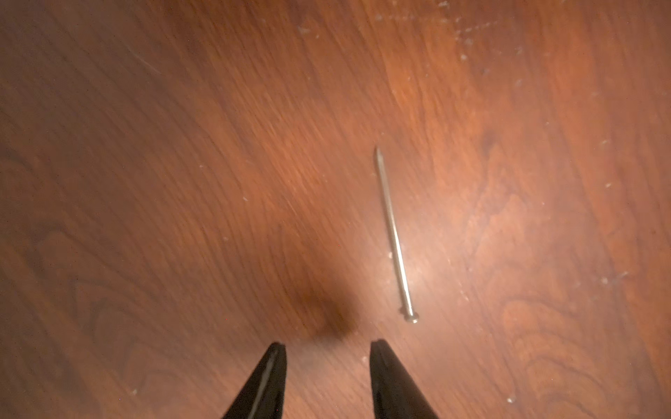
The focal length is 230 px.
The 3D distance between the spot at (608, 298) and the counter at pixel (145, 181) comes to 23 centimetres.
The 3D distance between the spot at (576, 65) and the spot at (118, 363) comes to 25 centimetres.
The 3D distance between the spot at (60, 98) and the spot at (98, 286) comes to 8 centimetres.
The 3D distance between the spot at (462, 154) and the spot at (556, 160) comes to 4 centimetres.
